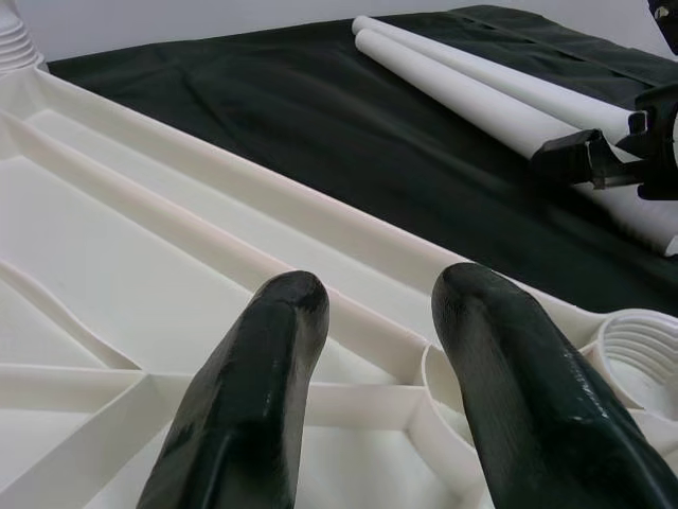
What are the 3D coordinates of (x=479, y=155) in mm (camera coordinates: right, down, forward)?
(103, -76, 329)

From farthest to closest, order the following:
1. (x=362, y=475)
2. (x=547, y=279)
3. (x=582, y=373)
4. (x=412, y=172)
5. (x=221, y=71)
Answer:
(x=221, y=71)
(x=412, y=172)
(x=547, y=279)
(x=362, y=475)
(x=582, y=373)

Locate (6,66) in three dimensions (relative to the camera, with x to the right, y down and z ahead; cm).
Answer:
(-23.4, -13.0, 29.5)

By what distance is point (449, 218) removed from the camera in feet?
0.874

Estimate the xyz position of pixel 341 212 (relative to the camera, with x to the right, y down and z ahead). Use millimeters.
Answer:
(-2, -21, 215)

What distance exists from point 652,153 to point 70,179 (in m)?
0.332

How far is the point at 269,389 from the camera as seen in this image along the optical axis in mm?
61

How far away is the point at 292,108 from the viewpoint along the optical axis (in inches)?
14.25

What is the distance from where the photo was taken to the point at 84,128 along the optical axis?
0.289 m

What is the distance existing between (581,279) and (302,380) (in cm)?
20.8

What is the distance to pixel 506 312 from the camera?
7.2 centimetres

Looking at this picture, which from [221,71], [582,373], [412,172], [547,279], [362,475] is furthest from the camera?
[221,71]

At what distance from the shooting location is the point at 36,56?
0.310 meters

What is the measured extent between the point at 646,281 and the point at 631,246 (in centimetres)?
2.8

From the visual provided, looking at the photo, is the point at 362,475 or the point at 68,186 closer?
the point at 362,475

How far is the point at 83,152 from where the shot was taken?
274mm

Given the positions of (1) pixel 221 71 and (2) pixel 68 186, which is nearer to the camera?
(2) pixel 68 186

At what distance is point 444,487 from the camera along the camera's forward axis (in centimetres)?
14.9

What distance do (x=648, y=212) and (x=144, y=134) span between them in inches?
12.02

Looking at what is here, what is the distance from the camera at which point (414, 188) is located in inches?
11.44

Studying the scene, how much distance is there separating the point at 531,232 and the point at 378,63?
278 mm

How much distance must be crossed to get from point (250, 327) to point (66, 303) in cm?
16.1

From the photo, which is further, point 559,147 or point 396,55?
point 396,55
